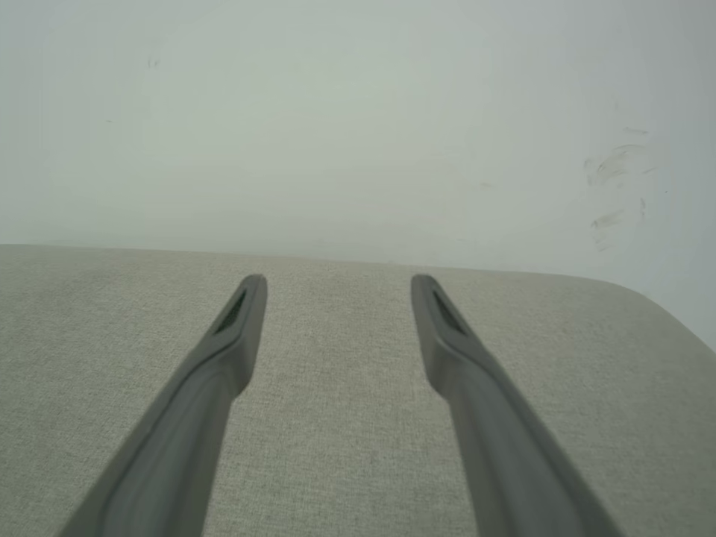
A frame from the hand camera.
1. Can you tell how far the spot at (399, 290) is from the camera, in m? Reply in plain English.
The distance from the camera to the spot at (399, 290) is 0.430 m.
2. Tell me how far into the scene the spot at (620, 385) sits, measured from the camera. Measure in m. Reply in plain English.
The depth of the spot at (620, 385) is 0.316 m.
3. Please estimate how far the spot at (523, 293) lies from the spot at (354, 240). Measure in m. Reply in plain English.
The spot at (523, 293) and the spot at (354, 240) sit about 0.319 m from each other.
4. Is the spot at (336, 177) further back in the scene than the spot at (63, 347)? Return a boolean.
true
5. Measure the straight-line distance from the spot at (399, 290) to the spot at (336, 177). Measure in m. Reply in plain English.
The actual distance between the spot at (399, 290) and the spot at (336, 177) is close to 0.281 m.
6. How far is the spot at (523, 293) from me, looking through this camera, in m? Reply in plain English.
The estimated depth of the spot at (523, 293) from the camera is 0.446 m.
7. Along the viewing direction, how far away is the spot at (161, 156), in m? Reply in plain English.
From the viewpoint of this photo, the spot at (161, 156) is 0.629 m away.
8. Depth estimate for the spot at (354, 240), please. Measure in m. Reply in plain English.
The spot at (354, 240) lies at roughly 0.678 m from the camera.
